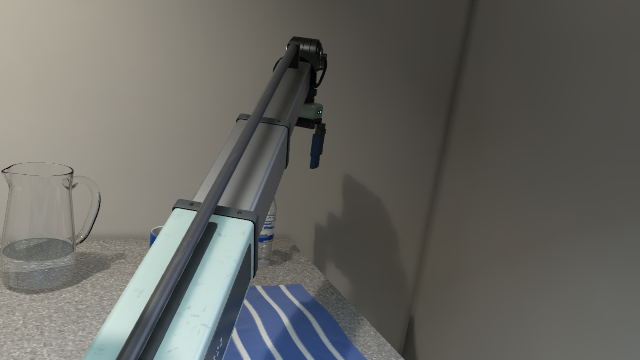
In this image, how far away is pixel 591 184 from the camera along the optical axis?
1.038 m

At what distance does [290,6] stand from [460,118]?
57.1 centimetres

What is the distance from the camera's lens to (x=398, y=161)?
1.425 metres

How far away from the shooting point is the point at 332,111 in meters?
1.304

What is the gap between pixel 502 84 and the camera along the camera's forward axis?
4.188 feet

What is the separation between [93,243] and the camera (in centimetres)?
112.0

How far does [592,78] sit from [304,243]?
79.3cm

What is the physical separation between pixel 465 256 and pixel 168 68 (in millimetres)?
904

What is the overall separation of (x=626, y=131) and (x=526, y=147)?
0.245m

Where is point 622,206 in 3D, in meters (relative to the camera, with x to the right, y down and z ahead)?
(0.589, 0.052, 0.976)

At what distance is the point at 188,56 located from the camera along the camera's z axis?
3.702 ft

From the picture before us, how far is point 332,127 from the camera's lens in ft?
4.317

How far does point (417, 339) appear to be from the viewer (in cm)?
155.0

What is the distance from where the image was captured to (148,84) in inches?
43.70

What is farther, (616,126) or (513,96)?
(513,96)

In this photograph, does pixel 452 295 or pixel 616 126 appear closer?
pixel 616 126

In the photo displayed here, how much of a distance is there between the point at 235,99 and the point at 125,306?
0.811 m

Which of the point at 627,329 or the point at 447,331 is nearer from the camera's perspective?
the point at 627,329

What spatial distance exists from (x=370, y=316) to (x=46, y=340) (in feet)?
3.215

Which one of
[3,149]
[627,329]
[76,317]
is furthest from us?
[3,149]

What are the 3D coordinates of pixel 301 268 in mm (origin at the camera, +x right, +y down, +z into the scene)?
(-43, 204, 1156)

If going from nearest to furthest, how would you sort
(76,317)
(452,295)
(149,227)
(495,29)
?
(76,317), (149,227), (495,29), (452,295)

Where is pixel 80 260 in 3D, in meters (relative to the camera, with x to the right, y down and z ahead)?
(-0.491, 0.165, 1.026)
